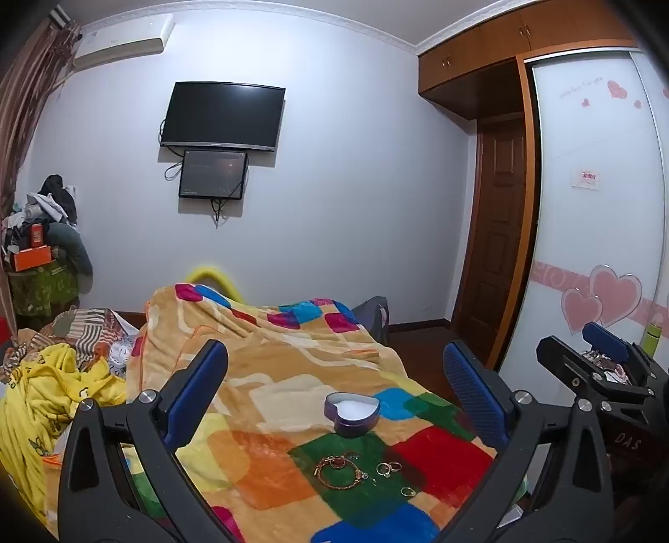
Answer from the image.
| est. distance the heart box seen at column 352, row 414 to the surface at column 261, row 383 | 19.6cm |
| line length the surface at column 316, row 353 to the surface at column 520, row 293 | 104.1cm |
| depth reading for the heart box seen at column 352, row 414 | 38.5cm |
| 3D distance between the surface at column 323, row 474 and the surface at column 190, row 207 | 150.6cm |
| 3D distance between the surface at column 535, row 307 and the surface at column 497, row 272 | 89.0cm |
